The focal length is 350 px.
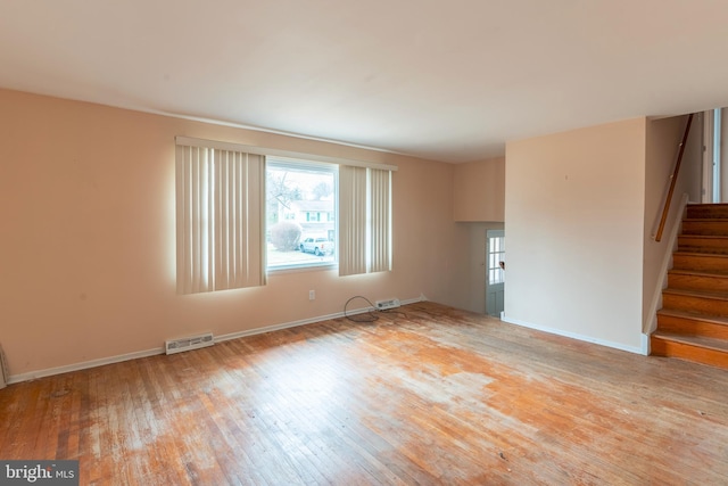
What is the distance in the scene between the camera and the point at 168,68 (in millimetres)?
2443

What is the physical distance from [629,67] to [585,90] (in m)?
0.41

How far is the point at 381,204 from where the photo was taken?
5.20 m

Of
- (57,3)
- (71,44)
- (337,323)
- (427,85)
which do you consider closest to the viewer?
(57,3)

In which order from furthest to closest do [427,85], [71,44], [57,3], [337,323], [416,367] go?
[337,323]
[416,367]
[427,85]
[71,44]
[57,3]

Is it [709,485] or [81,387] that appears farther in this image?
[81,387]

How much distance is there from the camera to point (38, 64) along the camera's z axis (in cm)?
237

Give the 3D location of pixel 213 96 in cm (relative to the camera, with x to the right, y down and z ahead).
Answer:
(-128, -125, 297)

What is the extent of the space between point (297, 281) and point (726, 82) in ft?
14.3

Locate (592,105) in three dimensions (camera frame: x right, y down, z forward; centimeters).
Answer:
(205, -123, 313)

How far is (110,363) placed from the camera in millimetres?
3262

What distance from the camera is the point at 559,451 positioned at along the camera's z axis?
203cm

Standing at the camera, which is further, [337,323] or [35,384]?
[337,323]

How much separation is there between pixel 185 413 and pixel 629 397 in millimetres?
3249

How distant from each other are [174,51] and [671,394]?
430 centimetres

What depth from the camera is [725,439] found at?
213 centimetres

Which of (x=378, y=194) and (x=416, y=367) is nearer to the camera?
(x=416, y=367)

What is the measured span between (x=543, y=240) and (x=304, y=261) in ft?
9.88

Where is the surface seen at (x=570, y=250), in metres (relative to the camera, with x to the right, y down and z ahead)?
(2.37, 0.09, 4.02)

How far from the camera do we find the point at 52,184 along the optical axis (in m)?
2.99

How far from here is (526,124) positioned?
3777 millimetres

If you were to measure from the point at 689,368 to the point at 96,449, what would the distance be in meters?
4.65

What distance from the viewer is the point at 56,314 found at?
9.95 feet
